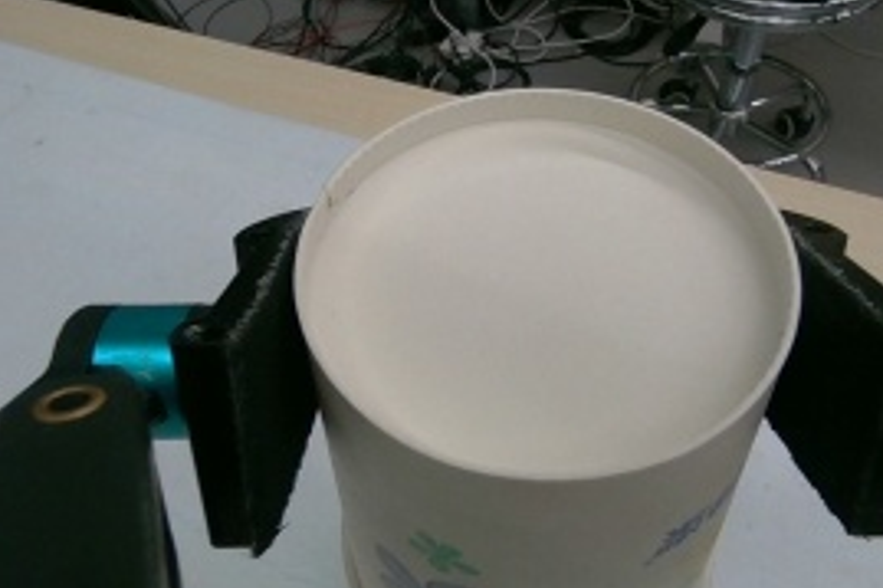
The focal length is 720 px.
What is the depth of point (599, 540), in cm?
7.9
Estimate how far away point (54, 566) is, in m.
0.05
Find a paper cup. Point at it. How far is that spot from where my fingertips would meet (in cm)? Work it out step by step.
Where the fingertips would meet: at (532, 339), depth ≈ 11.2 cm
Paper cup: at (549, 280), depth ≈ 8.9 cm
Forward = object depth - fingertip depth = 8.9 - 11.2 = -2.3 cm
Right of the fingertips ≈ 0.0 cm
Down from the fingertips ≈ -0.9 cm
Distance = √(forward² + right² + down²) = √((-2.3)² + 0.0² + (-0.9)²) = 2.5 cm
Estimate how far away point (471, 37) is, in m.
1.52
